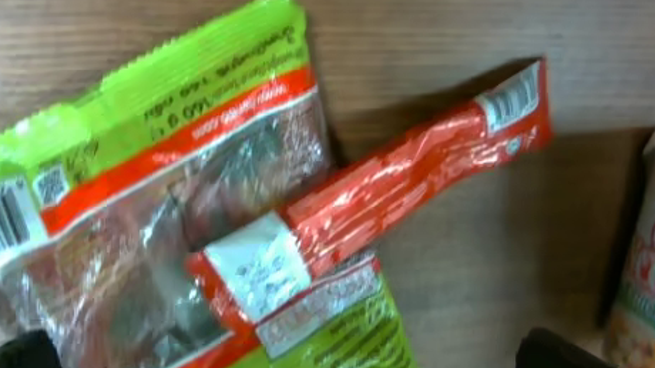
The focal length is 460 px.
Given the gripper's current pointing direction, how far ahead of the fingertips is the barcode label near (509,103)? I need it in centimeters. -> 8.7
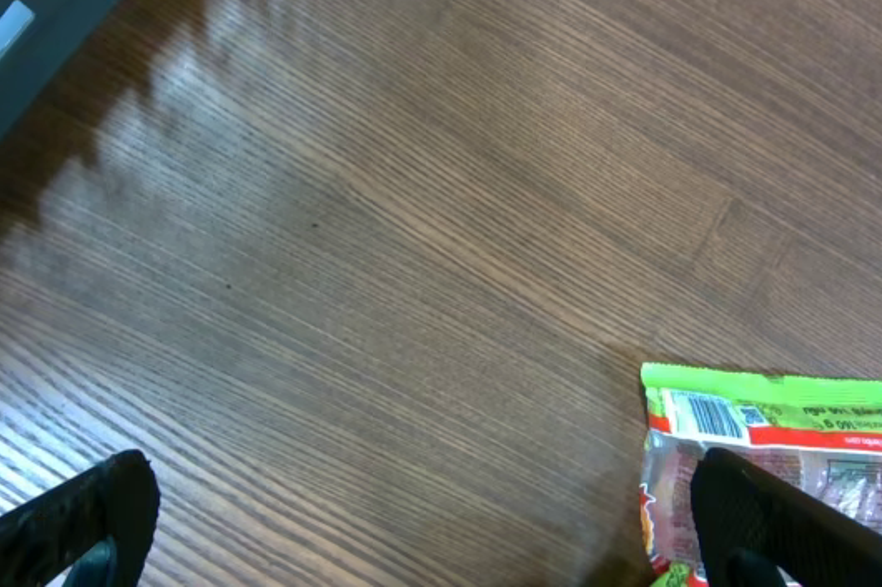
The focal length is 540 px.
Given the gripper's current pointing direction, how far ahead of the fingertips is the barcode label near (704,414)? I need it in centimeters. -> 13.3
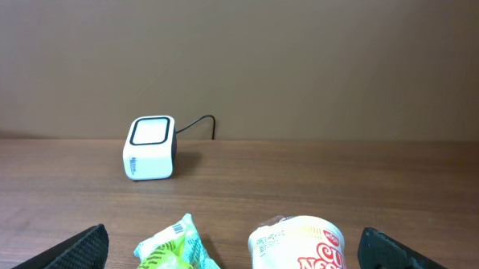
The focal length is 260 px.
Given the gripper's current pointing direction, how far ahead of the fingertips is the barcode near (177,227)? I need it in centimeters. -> 16.8
